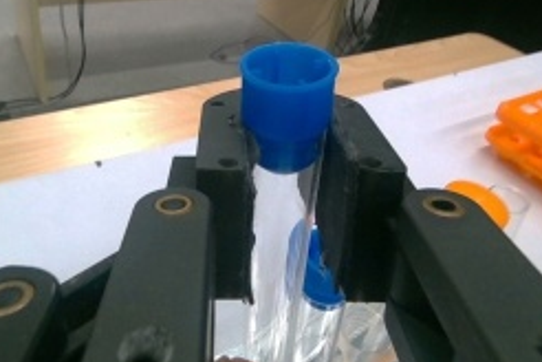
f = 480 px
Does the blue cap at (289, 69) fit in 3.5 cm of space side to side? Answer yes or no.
yes

